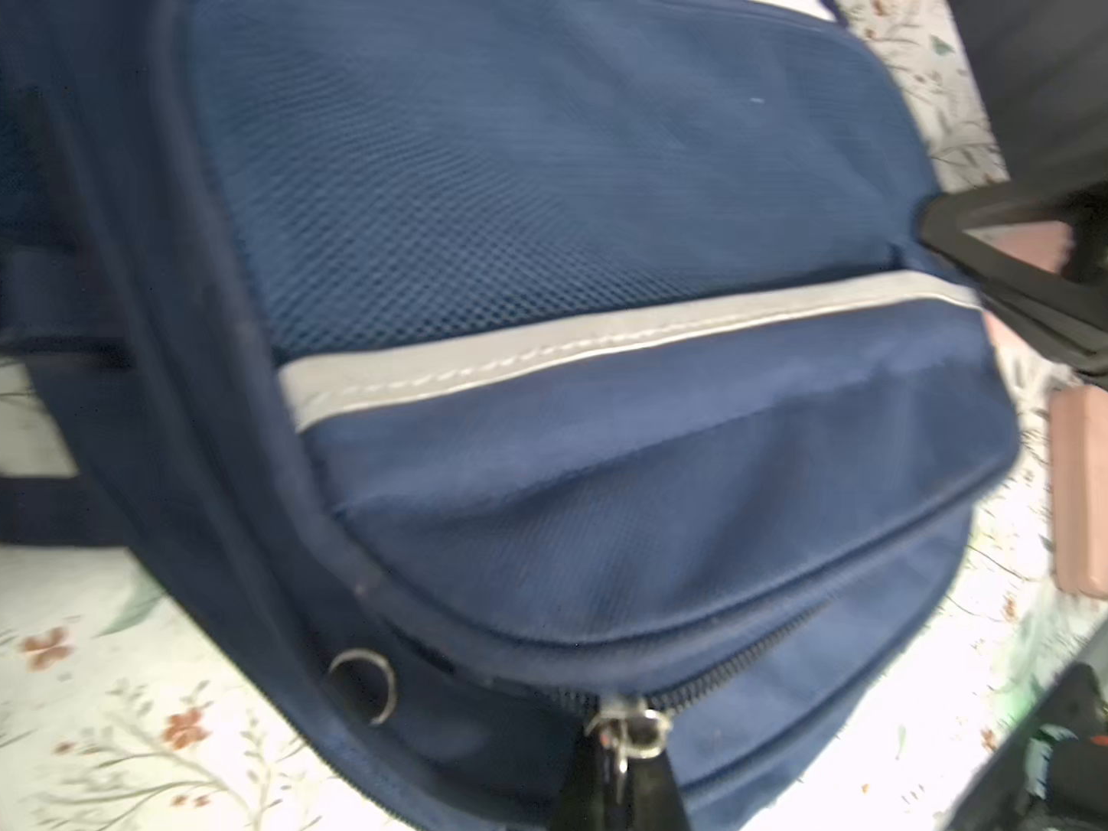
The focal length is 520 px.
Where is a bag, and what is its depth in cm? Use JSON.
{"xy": [503, 349], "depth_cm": 8.2}
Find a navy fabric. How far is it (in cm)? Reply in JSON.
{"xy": [625, 154], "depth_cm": 11.4}
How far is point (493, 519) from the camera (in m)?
0.077
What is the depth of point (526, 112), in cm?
10.1
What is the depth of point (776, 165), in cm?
14.6
